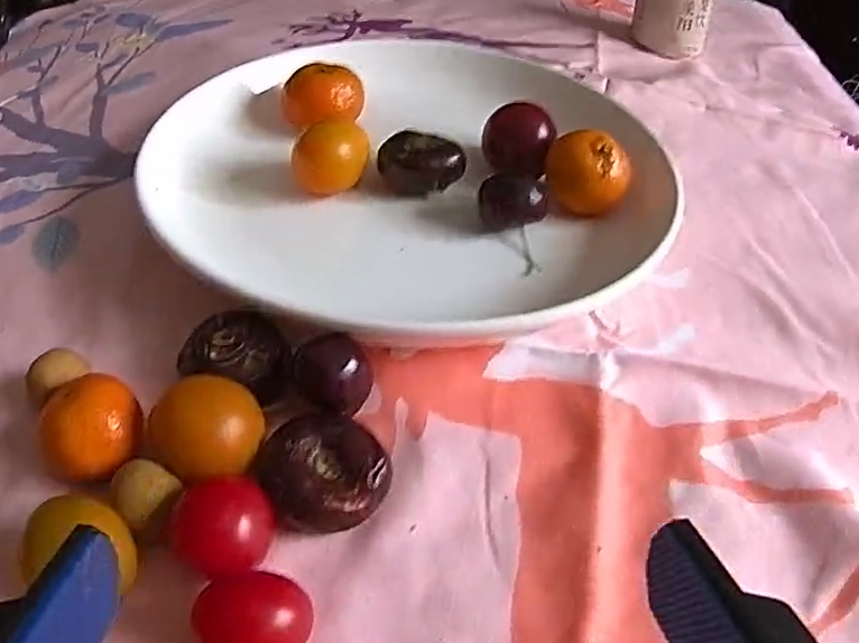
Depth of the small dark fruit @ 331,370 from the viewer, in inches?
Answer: Roughly 9 in.
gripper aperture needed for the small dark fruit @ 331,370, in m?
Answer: Something like 0.03 m.
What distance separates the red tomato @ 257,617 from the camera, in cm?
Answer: Its depth is about 17 cm.
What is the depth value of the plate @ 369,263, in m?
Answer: It's 0.29 m away.
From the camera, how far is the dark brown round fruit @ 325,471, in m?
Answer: About 0.21 m from the camera.
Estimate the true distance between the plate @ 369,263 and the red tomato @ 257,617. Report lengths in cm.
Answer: Straight line: 17 cm.
